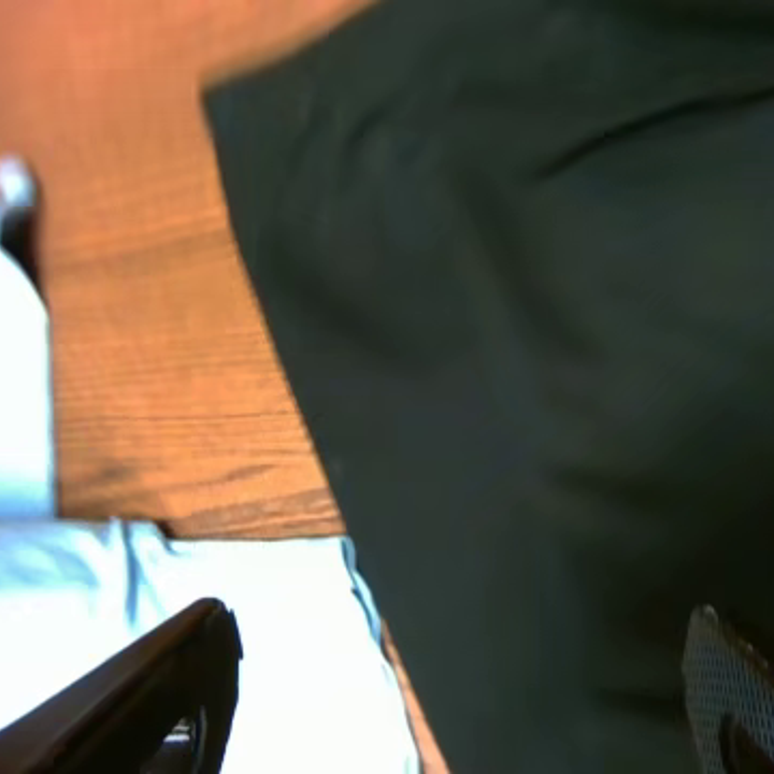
Find the offset of the black garment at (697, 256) from the fingertip point, expressed in the gripper frame.
right by 71 mm; up by 19 mm; forward by 136 mm
